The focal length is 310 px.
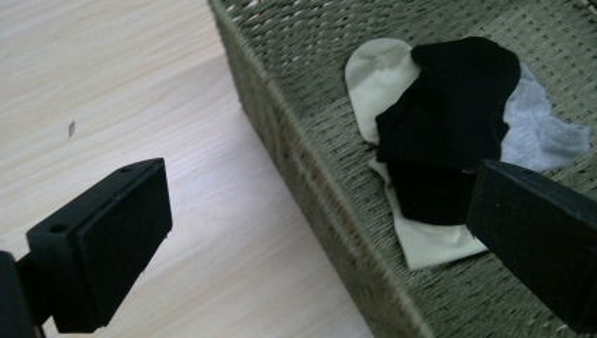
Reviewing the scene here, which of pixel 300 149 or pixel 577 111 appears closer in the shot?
pixel 300 149

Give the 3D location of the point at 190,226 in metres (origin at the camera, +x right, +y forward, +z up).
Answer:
(-0.087, 0.250, -0.047)

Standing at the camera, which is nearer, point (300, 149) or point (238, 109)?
point (300, 149)

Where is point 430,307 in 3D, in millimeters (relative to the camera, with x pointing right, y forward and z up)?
(102, 231, -106)

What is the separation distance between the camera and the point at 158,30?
1.025 ft

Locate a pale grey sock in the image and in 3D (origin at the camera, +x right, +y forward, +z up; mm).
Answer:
[542, 127], at (205, 252, 34)

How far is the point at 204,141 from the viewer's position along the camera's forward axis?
0.28m

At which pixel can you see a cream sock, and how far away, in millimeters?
(380, 78), 285 millimeters

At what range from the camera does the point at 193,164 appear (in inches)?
10.53

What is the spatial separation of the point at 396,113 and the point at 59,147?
293 mm

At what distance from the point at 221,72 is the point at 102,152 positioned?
0.429 feet

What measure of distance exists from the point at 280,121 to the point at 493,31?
286 millimetres

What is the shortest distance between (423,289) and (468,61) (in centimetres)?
19.1

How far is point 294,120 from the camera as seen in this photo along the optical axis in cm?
15.0

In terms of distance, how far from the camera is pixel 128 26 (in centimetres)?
31.3

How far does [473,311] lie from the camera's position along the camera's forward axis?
231 mm

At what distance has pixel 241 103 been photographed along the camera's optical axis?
27.3cm

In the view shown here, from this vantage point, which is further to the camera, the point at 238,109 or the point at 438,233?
the point at 238,109

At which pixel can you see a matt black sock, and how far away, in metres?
(452,106), 0.217 metres

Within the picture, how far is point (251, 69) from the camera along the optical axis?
0.17 meters
